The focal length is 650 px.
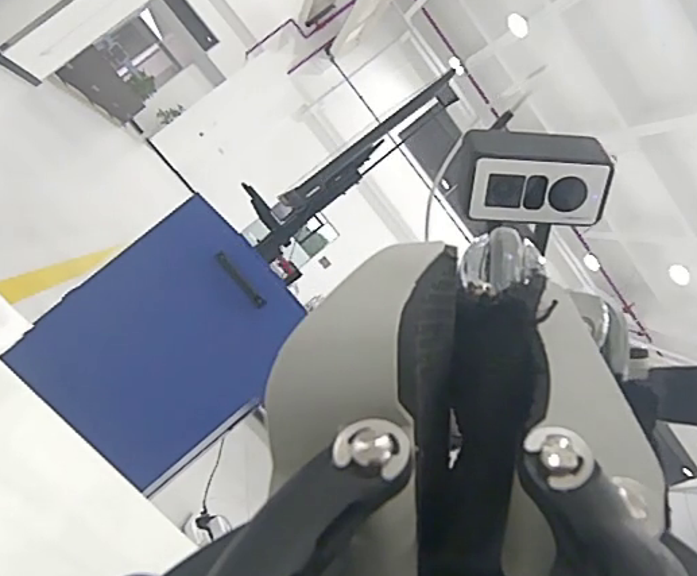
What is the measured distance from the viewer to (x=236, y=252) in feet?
4.510

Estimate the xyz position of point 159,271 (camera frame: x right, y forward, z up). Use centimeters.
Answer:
(-38.7, 138.5, 3.3)

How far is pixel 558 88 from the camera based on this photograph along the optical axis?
5.547m

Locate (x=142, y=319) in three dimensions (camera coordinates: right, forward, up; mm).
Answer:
(-421, 1379, -64)

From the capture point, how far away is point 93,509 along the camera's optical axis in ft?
1.803

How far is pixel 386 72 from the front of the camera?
6.739 meters

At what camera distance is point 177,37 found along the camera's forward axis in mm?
6401

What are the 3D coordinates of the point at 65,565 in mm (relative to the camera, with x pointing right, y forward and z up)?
(-195, 460, -192)

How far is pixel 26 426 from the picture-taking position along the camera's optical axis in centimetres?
56.5

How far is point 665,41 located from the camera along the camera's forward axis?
4095mm

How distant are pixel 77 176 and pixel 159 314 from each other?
11.732 feet

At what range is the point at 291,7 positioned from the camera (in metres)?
6.672

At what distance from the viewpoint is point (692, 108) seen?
14.022ft
